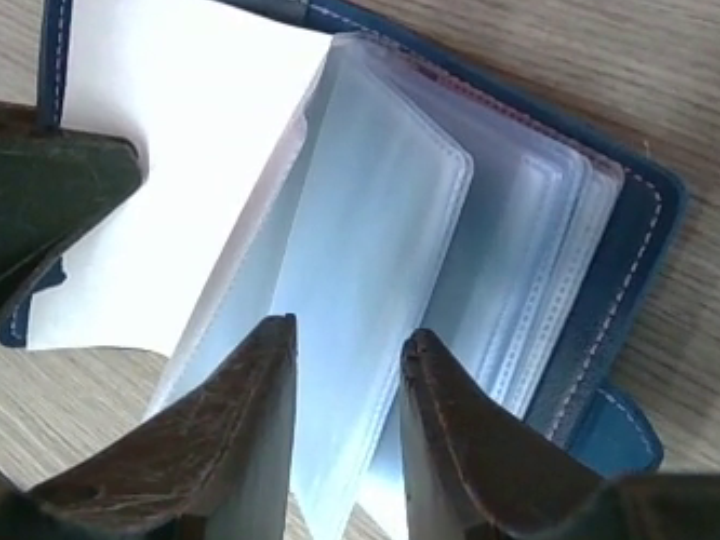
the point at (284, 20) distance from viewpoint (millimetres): 193
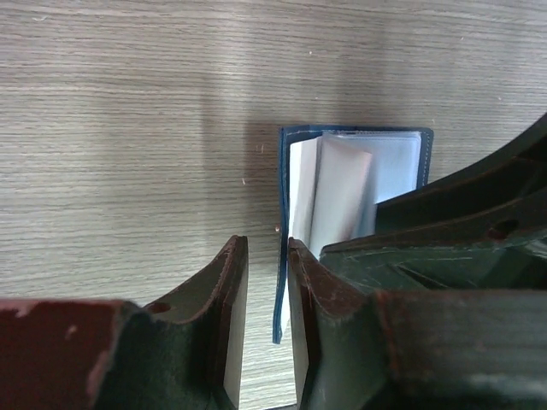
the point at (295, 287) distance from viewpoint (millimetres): 106
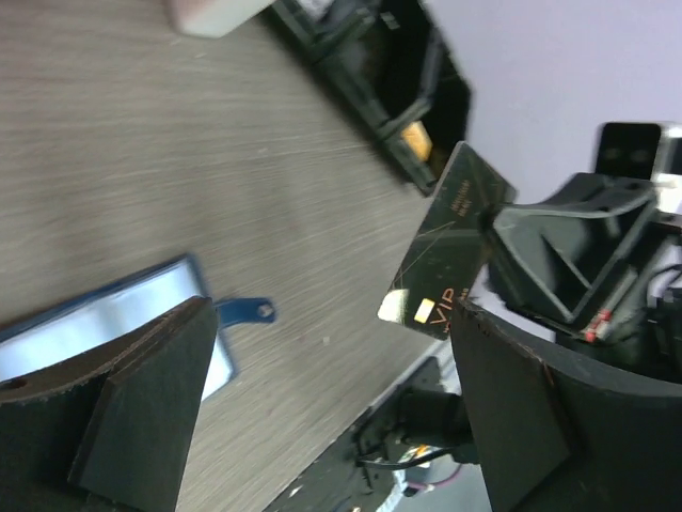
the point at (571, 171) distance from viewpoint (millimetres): 601
